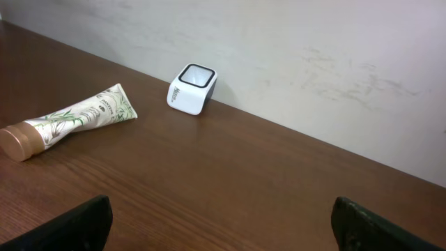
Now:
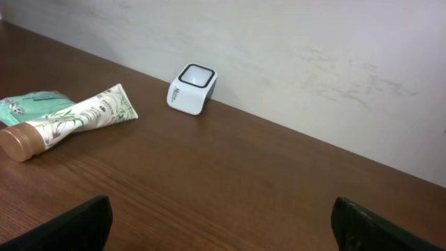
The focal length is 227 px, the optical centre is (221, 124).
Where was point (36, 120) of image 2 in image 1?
[35, 120]
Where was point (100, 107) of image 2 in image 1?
[100, 106]
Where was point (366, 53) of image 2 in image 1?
[365, 53]
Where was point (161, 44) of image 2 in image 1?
[161, 44]
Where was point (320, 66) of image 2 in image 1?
[320, 66]
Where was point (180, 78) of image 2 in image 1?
[180, 78]
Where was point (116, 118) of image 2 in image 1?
[116, 118]
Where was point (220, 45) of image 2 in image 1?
[220, 45]
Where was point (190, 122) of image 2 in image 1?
[190, 122]
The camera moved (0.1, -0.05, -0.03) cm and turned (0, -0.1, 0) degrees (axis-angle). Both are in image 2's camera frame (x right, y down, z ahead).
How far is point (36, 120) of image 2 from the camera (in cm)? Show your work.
Match in image 1: (35, 120)
Lens distortion: small
Corrected for the turn = (35, 120) rotated by (0, 0.1, 0) degrees = (36, 120)
Parallax in x = 36 − 36 = 0 px, too small to triangulate
Depth ≈ 31.3 cm
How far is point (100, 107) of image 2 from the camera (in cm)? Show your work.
Match in image 1: (100, 106)
Lens distortion: small
Corrected for the turn = (100, 106) rotated by (0, 0.1, 0) degrees = (101, 106)
Parallax in x = 101 − 100 = 1 px, too small to triangulate
Depth ≈ 38.9 cm
